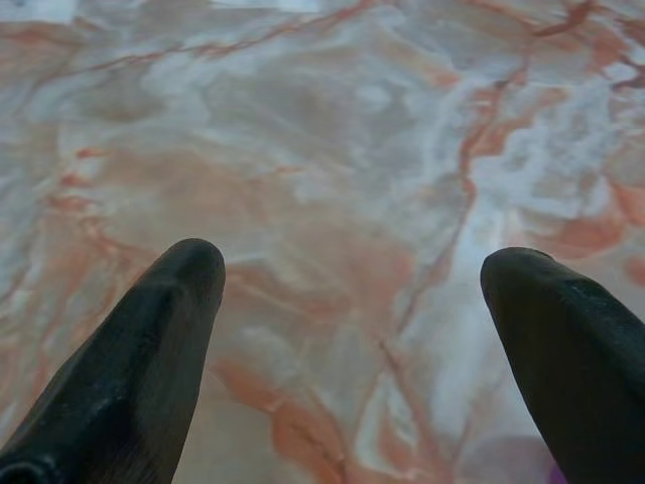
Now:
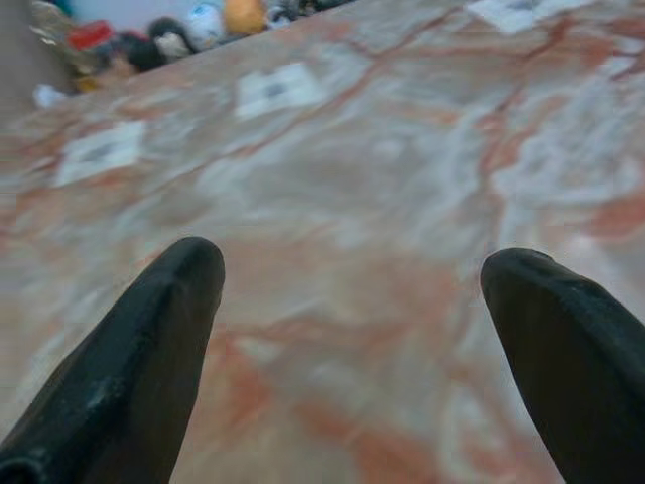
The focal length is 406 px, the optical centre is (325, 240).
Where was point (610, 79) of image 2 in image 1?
[611, 86]
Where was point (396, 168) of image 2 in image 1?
[377, 123]
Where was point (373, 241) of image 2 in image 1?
[336, 201]
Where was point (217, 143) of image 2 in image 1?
[179, 29]
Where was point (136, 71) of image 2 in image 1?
out of view
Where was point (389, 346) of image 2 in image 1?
[329, 321]
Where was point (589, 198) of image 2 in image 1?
[557, 211]
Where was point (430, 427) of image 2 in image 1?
[352, 412]
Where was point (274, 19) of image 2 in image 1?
out of view
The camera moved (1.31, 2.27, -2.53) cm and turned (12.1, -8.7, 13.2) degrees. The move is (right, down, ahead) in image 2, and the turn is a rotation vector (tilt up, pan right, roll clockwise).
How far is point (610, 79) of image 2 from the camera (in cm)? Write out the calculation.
Match in image 1: (611, 86)
Lens distortion: small
Corrected for the turn = (611, 86) rotated by (-12.1, 8.7, -13.2) degrees = (650, 96)
Parallax in x = 650 − 610 = 40 px
Pixels from centre = 650 − 325 = 325 px
Depth = (focal length × move right − pixels from centre × move ahead) ÷ parallax = (406 × 1.31 − 325 × (-2.53)) ÷ 40 = (531.86 − (-822.25)) ÷ 40 = 1354.11 ÷ 40 = 33.9 cm
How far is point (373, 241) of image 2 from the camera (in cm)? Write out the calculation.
Match in image 1: (336, 201)
Lens distortion: small
Corrected for the turn = (336, 201) rotated by (-12.1, 8.7, -13.2) degrees = (399, 278)
Parallax in y = 278 − 241 = 37 px
Pixels from centre = 278 − 240 = 38 px
Depth = (focal length × move down − pixels from centre × move ahead) ÷ parallax = (406 × 2.27 − 38 × (-2.53)) ÷ 37 = (921.62 − (-96.14)) ÷ 37 = 1017.76 ÷ 37 = 27.5 cm
